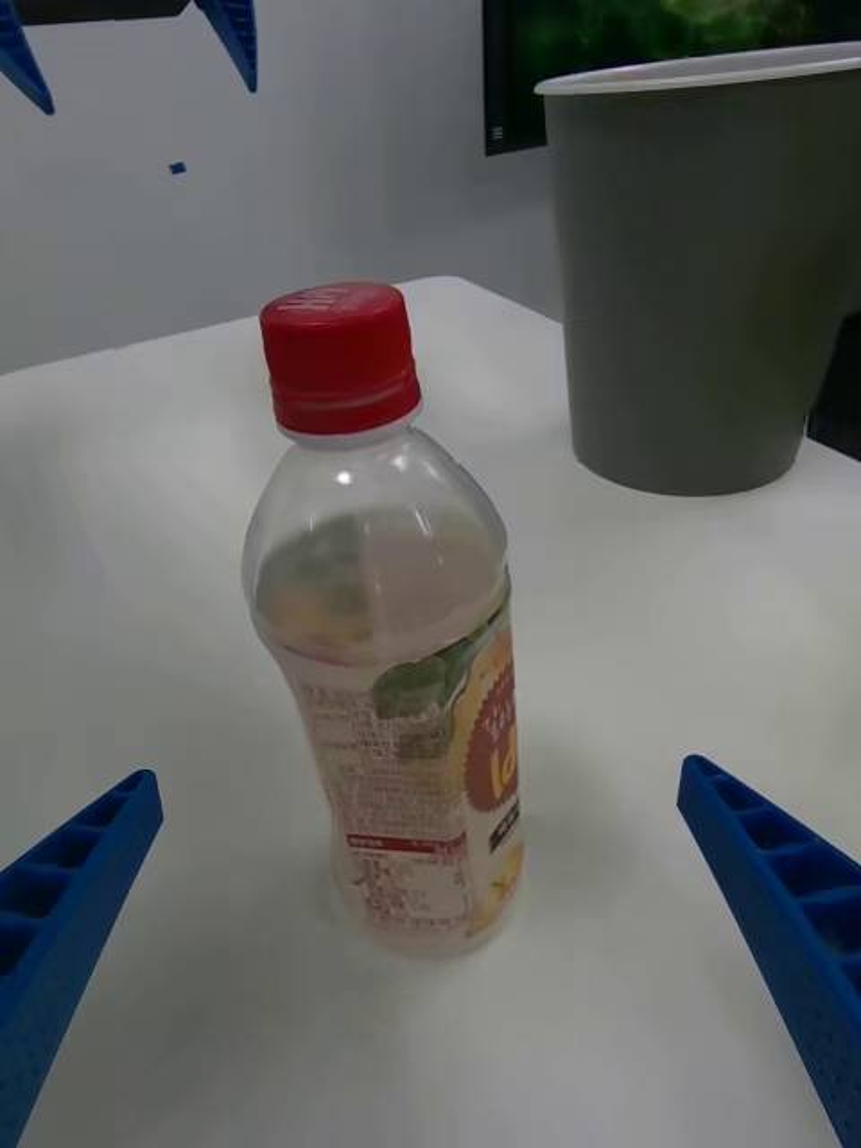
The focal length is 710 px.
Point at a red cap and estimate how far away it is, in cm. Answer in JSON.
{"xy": [339, 356], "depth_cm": 13.3}
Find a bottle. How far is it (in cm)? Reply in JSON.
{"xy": [384, 592], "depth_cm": 15.4}
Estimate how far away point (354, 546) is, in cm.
15.2
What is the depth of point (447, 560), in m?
0.158
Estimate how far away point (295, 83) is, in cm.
150.0
